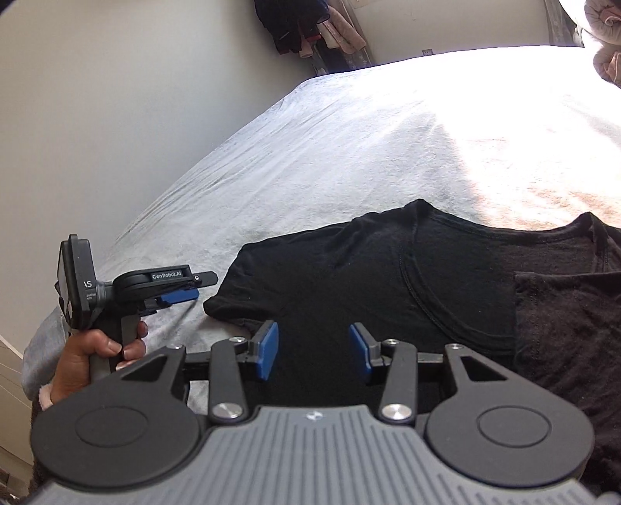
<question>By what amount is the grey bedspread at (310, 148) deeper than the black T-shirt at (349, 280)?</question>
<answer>Around 13.3 inches, I think.</answer>
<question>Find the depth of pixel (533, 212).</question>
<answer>That's 8.7 inches.</answer>
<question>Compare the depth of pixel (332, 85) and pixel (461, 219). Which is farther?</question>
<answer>Pixel (332, 85), I'd say.</answer>
